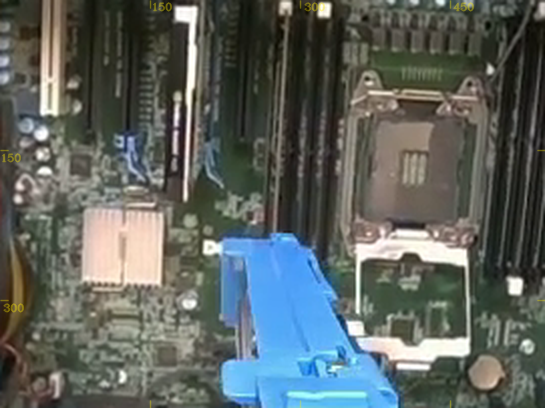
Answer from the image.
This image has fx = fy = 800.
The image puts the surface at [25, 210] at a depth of 440 mm.
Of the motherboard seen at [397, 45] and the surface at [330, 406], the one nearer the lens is the surface at [330, 406].
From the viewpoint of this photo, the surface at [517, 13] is 439 mm away.
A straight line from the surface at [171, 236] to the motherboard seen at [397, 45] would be 162 mm long.
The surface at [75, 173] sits 438 mm from the camera.
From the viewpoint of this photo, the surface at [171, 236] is 448 mm away.
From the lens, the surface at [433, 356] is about 433 mm away.
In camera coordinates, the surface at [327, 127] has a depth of 439 mm.
